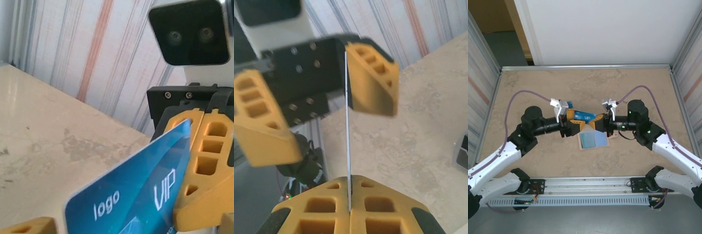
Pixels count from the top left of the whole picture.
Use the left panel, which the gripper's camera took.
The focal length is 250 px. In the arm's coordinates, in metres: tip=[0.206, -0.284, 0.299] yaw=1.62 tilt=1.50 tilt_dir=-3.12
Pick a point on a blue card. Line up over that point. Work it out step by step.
Blue card: at (124, 231)
Going straight down, the gripper lands at: (136, 224)
Offset right in the image ≈ -0.005 m
Offset up in the image ≈ -0.008 m
Image right, in the arm's axes = (cos(yaw), sin(yaw)) = (cos(1.62), sin(1.62)) = (-0.049, 0.999)
Image up, in the arm's axes = (-sin(yaw), cos(yaw)) = (-0.999, -0.049)
Move = offset right × image right + offset up × image up = -0.005 × (-0.049, 0.999) + (-0.008) × (-0.999, -0.049) = (0.008, -0.005) m
Goal = tip + move = (0.206, -0.284) + (0.008, -0.005) = (0.214, -0.289) m
Distance to move = √(0.008² + (-0.005)²) = 0.009 m
Lined up to begin with (within 0.02 m)? 0.009 < 0.02, so yes
